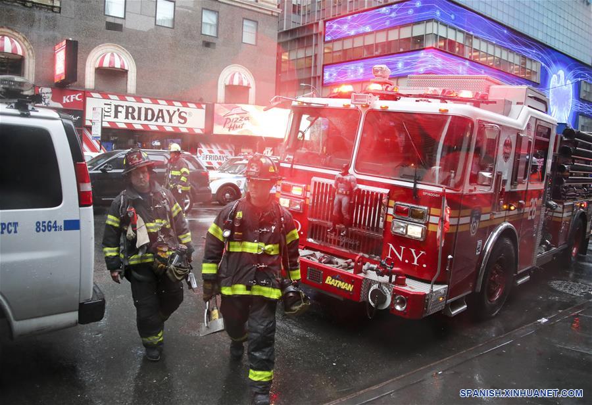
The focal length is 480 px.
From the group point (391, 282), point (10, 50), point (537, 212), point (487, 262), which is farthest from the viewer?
point (10, 50)

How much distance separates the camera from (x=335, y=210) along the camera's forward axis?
5.30 m

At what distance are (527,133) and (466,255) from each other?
2003 mm

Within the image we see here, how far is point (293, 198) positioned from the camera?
584 centimetres

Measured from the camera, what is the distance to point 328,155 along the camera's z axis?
19.1 ft

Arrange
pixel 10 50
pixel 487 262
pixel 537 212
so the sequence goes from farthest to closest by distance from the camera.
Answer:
pixel 10 50
pixel 537 212
pixel 487 262

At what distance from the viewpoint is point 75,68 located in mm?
19625

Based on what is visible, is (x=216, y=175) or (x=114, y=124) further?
(x=114, y=124)

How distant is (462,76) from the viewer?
21.4 feet

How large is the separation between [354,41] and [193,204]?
31543 millimetres

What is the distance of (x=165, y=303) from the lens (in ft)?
14.5

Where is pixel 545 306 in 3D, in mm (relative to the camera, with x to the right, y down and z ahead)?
(3539, 1478, 6797)

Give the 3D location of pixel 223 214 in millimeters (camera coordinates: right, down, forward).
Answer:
(-562, 95, 3738)

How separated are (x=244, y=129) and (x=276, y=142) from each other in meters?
2.91

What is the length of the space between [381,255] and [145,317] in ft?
8.03

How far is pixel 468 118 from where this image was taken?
189 inches

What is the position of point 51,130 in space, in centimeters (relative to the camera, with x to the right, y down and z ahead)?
(-180, -53, 353)

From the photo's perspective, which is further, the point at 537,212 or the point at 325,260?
the point at 537,212

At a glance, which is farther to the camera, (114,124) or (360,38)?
(360,38)

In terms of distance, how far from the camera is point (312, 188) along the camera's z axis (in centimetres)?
562

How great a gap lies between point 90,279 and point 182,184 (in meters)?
6.31

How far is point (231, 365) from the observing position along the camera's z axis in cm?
430

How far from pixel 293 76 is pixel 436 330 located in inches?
1971
